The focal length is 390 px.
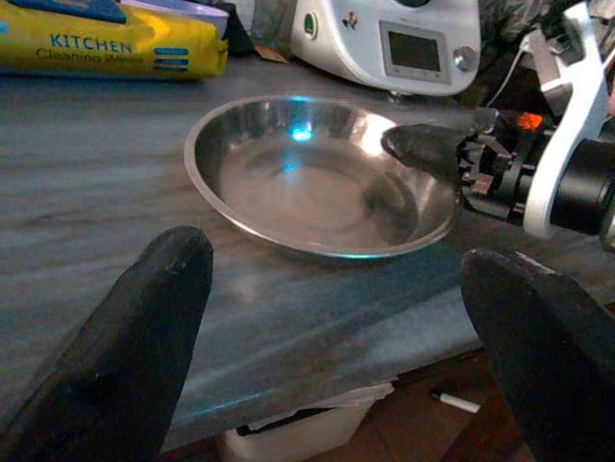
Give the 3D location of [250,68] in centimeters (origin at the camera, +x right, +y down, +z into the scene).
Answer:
(-7.8, -20.5, 49.4)

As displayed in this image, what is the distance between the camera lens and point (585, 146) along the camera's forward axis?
20.0 cm

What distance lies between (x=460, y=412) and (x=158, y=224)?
0.969m

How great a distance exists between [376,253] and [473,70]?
1.691ft

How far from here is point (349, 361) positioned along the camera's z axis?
17.2 centimetres

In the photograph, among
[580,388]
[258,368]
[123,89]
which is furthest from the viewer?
[123,89]

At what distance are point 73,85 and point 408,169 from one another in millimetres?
294

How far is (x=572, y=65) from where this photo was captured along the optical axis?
0.206 metres

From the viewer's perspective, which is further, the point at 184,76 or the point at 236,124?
the point at 184,76

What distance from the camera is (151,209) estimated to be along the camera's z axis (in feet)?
0.714

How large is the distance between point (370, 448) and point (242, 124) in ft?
2.642

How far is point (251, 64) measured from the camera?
20.22 inches

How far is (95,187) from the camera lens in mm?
223

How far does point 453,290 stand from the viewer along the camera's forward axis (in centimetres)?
22.3

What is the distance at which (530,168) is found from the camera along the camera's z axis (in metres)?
0.211

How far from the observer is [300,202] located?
259 mm

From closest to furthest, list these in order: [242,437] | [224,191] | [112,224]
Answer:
1. [112,224]
2. [224,191]
3. [242,437]

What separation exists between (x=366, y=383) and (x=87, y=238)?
14.9 cm

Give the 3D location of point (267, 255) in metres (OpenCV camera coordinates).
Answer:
(-0.024, 0.014, 0.211)

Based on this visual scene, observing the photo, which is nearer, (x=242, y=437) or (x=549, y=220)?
(x=549, y=220)

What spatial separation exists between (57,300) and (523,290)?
0.561ft

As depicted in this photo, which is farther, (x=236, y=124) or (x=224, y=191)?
(x=236, y=124)

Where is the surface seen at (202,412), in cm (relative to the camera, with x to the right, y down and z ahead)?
(-4.0, 6.6, 14.1)
